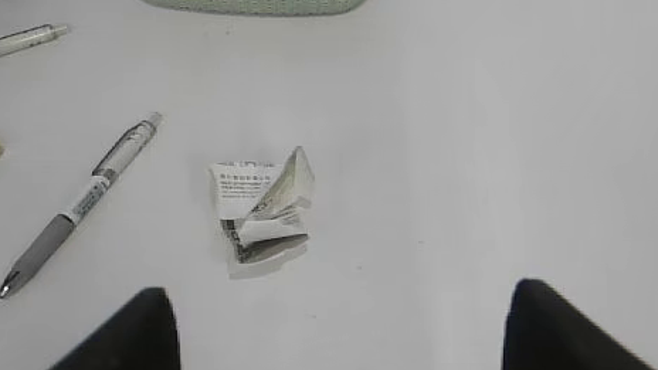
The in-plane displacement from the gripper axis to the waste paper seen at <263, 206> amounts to 0.04 m left and 0.10 m down.
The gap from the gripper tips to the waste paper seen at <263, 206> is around 0.28 m.
